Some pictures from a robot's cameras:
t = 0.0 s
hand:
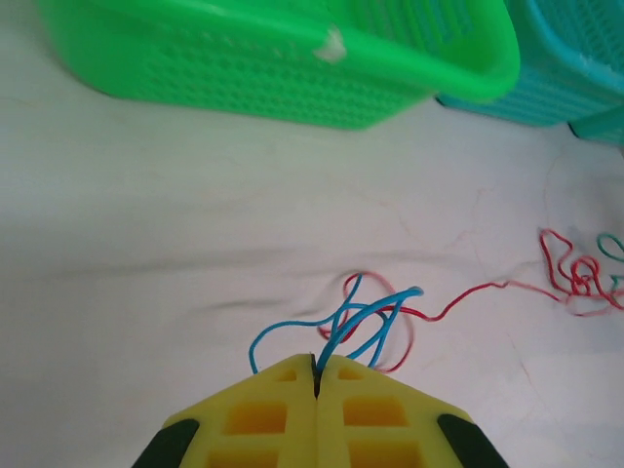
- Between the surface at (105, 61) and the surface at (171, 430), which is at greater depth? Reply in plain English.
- I'd go with the surface at (105, 61).
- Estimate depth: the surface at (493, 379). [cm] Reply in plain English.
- Somewhere near 26.0 cm.
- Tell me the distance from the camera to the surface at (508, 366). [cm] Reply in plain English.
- It's about 27.4 cm away.
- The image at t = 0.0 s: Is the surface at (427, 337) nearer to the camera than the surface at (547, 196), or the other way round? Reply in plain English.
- It's the surface at (427, 337).
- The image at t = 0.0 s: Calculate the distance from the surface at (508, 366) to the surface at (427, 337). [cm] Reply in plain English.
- That's roughly 8.1 cm.
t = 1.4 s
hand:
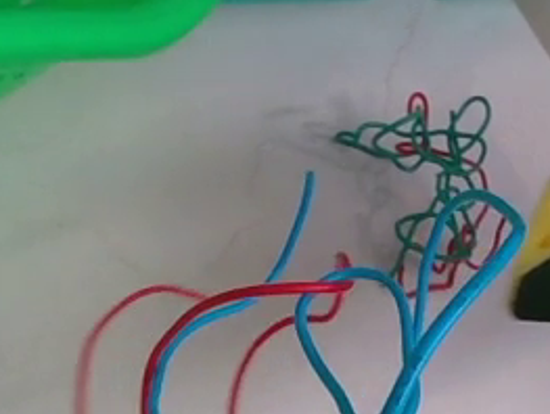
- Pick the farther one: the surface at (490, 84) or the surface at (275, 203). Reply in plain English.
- The surface at (490, 84), by depth.
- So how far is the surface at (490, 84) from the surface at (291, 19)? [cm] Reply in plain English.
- Close to 19.9 cm.
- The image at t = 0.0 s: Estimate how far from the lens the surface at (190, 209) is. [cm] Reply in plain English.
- Maybe 18.7 cm.
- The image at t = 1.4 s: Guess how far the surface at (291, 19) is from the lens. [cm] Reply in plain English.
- About 47.4 cm from the camera.
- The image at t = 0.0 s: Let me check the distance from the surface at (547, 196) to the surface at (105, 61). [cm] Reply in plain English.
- I get 40.9 cm.
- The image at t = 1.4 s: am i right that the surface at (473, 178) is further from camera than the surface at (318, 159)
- yes
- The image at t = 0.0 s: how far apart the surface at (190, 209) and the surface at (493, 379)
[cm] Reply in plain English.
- I get 22.7 cm.
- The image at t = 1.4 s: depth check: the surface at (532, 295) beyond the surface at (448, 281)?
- no
